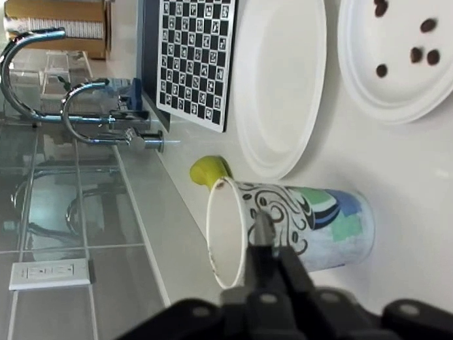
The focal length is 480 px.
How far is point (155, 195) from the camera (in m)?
0.997
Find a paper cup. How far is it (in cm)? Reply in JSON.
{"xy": [322, 217], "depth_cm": 35.8}
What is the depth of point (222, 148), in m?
0.725
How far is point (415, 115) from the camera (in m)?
0.310
